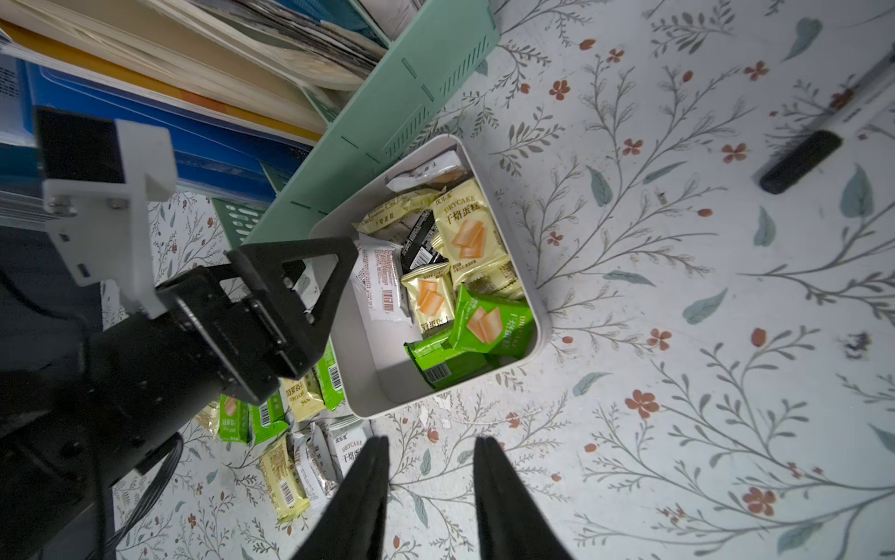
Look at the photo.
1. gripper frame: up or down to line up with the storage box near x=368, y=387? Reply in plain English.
You'd move down.
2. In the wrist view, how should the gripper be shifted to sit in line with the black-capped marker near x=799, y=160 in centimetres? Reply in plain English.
Slide 23.3 centimeters right and 5.9 centimeters up.
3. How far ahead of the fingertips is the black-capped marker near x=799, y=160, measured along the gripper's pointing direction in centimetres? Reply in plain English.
14.9 centimeters in the pointing direction.
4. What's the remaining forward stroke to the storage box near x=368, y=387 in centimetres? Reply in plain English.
Around 17.5 centimeters forward.
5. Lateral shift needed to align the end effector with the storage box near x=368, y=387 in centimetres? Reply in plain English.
My estimate is 6.8 centimeters left.
